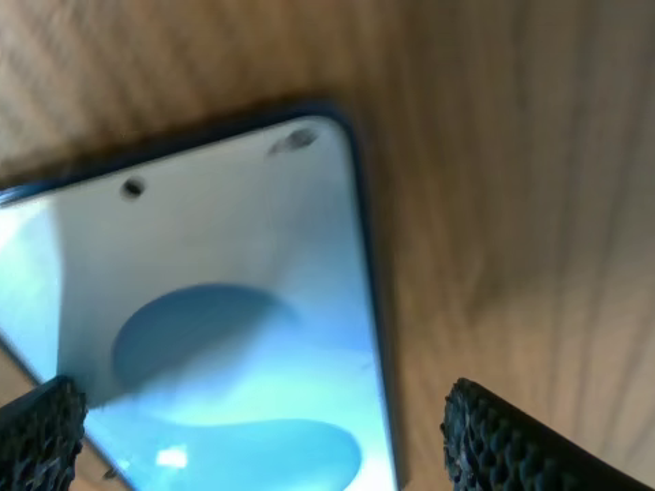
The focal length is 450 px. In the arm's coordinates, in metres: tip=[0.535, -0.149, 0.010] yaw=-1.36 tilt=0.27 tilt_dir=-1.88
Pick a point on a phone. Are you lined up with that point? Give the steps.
Phone: pixel (161, 274)
Going straight down, the gripper lands at: (252, 367)
Offset right in the image ≈ -0.018 m
Offset up in the image ≈ 0.027 m
Image right, in the arm's axes = (cos(yaw), sin(yaw)) = (cos(-1.36), sin(-1.36)) = (0.209, -0.978)
Image up, in the arm's axes = (-sin(yaw), cos(yaw)) = (0.978, 0.209)
Move = offset right × image right + offset up × image up = -0.018 × (0.209, -0.978) + 0.027 × (0.978, 0.209) = (0.023, 0.023) m
Target = tip + move = (0.535, -0.149) + (0.023, 0.023) = (0.558, -0.126) m
Distance to move = √(0.023² + 0.023²) = 0.033 m
Lined up (within 0.02 m)? 0.033 ≥ 0.02, so no
